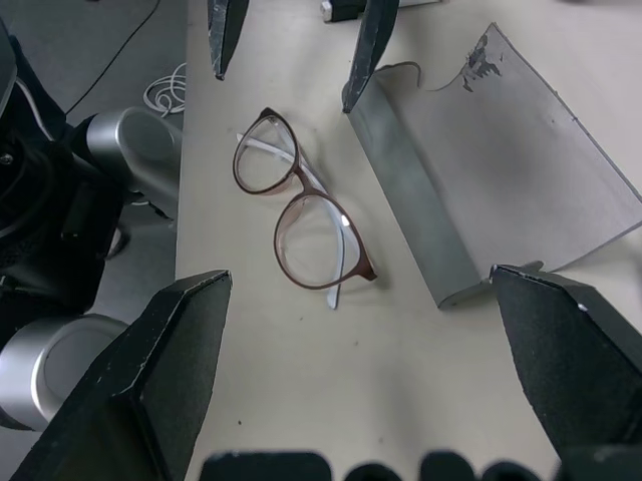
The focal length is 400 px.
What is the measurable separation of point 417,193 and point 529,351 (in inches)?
4.91

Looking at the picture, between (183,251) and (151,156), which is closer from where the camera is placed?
(183,251)

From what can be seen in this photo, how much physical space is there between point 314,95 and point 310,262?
12.0 cm

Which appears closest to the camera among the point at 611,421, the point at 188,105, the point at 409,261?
the point at 611,421

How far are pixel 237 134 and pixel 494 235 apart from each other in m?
0.161

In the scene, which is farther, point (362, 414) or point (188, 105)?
point (188, 105)

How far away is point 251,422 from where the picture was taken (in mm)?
168

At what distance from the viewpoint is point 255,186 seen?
0.225m

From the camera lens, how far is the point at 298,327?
18.7 cm

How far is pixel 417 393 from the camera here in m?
0.172

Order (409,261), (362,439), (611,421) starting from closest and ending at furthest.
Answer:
(611,421), (362,439), (409,261)

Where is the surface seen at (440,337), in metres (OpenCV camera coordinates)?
(0.059, 0.045, 0.183)

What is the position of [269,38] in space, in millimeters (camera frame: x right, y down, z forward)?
(-34, -149, 286)

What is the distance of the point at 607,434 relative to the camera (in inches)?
2.50

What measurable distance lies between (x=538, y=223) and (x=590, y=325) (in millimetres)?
161

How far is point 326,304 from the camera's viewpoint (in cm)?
19.2

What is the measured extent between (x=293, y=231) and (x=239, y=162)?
0.191 ft

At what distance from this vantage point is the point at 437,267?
0.189m

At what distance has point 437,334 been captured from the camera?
184 mm

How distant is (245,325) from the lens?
0.617 ft

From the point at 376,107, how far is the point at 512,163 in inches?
3.35

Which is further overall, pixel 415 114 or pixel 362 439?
pixel 415 114

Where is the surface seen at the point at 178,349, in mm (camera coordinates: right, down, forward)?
(-24, 19, 69)
